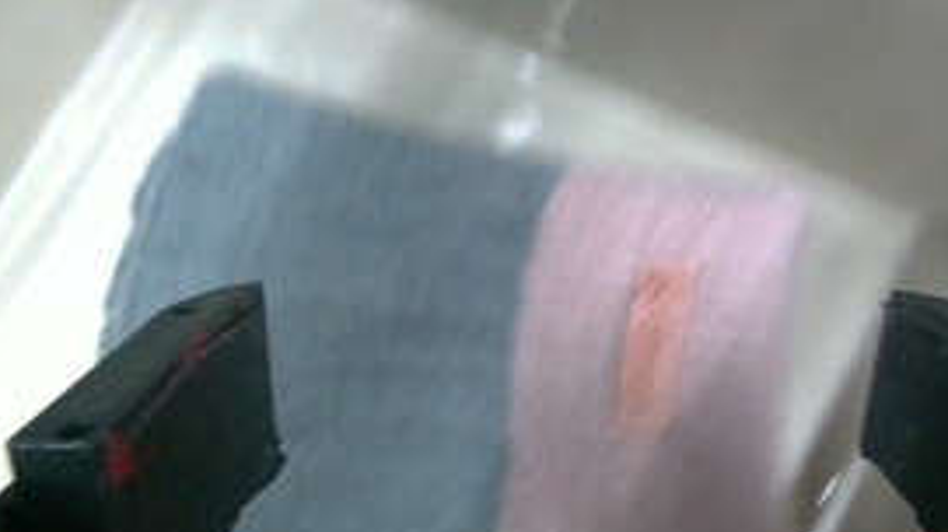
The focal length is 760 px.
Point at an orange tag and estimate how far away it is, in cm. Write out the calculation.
Location: (666, 281)
Edge pixels: (639, 433), (668, 267)
Span in pixels = sqrt((668 - 639)^2 + (433 - 267)^2) = 169 px
Real span: about 3.9 cm
Distance from the camera = focal length * real span / span in pixels = 760 * 3.9 / 169 = 17.5 cm
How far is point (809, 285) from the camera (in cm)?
17.7
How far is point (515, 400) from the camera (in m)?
0.179
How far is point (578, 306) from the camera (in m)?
0.180
